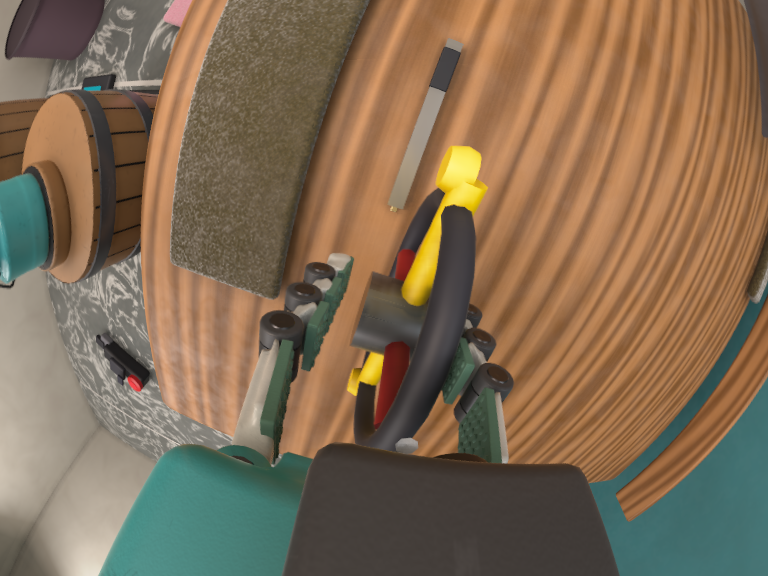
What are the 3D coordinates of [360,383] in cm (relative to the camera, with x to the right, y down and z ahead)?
(-2.0, 8.2, 24.0)

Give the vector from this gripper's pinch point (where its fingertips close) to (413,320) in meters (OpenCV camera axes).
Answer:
(0.014, 0.012, 0.020)

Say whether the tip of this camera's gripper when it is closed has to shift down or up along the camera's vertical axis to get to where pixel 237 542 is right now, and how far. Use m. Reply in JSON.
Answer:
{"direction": "down", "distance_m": 0.025}

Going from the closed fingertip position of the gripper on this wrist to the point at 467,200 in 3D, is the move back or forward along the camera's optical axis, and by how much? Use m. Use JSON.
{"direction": "back", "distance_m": 0.022}

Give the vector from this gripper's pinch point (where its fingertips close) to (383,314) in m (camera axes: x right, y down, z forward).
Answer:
(-0.004, 0.008, 0.018)

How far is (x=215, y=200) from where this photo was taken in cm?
28.3

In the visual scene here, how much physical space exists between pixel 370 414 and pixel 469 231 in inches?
6.09

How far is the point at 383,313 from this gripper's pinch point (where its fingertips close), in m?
0.020

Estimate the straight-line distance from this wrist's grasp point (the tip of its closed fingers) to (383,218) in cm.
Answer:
18.6

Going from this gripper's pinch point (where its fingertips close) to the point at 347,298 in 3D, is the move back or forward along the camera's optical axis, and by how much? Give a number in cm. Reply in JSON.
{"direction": "forward", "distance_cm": 20.8}

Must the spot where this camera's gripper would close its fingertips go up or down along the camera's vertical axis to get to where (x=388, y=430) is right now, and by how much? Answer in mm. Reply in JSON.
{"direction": "down", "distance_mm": 54}

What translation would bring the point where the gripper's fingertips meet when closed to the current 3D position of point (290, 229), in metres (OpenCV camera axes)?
(-0.106, -0.071, 0.153)

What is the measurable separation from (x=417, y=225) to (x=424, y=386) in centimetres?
14.8

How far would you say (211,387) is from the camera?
0.440m

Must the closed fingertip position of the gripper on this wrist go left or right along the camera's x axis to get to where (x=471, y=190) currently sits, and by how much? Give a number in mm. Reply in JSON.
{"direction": "right", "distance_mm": 36}

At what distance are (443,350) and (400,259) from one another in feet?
0.473

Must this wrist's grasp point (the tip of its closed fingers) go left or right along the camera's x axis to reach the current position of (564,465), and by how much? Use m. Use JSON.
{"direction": "right", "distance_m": 0.017}

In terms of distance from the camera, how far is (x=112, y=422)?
182.0cm

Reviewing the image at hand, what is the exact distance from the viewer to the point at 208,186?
276 mm

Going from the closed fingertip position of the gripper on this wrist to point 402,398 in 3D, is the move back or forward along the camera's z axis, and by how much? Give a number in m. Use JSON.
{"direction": "back", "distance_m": 0.041}
